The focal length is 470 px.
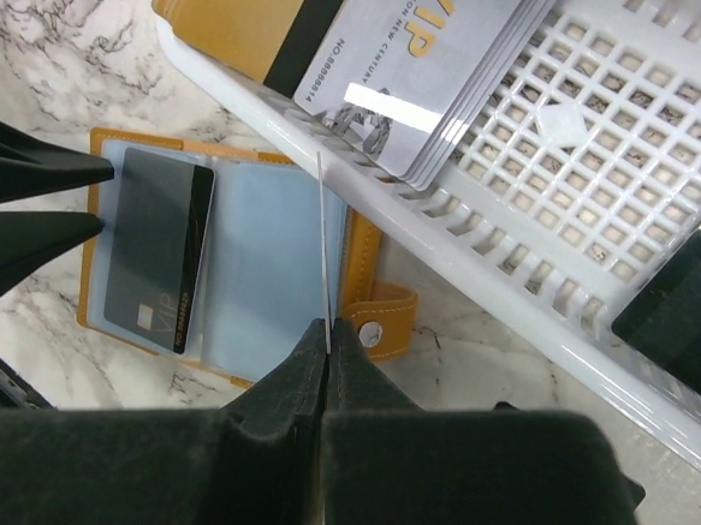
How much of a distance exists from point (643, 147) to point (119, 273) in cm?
22.1

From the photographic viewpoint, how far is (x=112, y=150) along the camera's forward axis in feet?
0.74

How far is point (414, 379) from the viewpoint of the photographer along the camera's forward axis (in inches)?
7.18

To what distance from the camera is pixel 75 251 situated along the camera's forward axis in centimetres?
25.6

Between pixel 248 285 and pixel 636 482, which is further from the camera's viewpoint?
pixel 248 285

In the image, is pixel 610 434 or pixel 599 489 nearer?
pixel 599 489

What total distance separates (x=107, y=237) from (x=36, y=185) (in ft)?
0.19

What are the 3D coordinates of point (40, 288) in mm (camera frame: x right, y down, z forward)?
(-180, 15, 271)

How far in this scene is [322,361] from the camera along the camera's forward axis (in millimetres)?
106

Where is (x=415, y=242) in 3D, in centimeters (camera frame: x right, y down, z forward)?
(1.8, -0.6, 13.3)

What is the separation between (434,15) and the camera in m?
0.15

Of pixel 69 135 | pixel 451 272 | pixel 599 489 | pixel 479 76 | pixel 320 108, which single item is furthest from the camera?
pixel 69 135

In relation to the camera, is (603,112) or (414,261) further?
(414,261)

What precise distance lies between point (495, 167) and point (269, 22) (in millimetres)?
94

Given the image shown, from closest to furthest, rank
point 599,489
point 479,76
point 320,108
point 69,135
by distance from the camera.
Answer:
point 599,489 → point 479,76 → point 320,108 → point 69,135

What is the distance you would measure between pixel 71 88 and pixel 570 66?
0.24m

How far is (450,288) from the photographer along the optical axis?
17.4 centimetres

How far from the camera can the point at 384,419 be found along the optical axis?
0.03 metres

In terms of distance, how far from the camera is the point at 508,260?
16.2 cm

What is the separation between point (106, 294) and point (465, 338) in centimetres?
17.4

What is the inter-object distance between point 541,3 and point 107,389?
0.27 metres

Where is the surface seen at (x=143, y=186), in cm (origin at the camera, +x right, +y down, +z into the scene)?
(-9.5, -3.5, 21.6)

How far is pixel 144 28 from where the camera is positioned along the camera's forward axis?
22.3 centimetres
